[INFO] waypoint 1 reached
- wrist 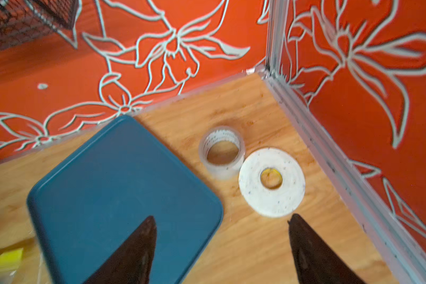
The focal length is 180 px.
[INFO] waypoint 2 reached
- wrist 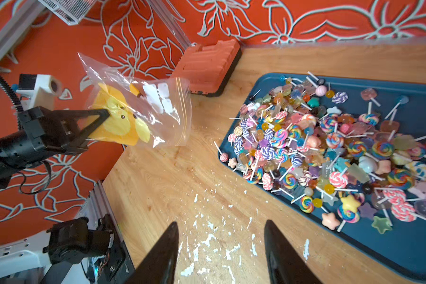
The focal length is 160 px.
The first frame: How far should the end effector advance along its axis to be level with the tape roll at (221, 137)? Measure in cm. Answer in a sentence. The tape roll at (221, 137) is 28.2 cm ahead.
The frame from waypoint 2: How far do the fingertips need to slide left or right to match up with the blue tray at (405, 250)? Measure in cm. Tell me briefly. Just about 23.8 cm right.
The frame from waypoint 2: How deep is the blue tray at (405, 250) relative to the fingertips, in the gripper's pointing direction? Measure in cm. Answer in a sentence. That'd be 6.4 cm.
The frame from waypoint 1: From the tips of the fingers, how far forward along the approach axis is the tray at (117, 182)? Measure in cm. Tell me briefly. Around 22.9 cm forward.
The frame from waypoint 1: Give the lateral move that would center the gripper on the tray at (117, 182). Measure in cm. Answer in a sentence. It comes to 23.3 cm left.
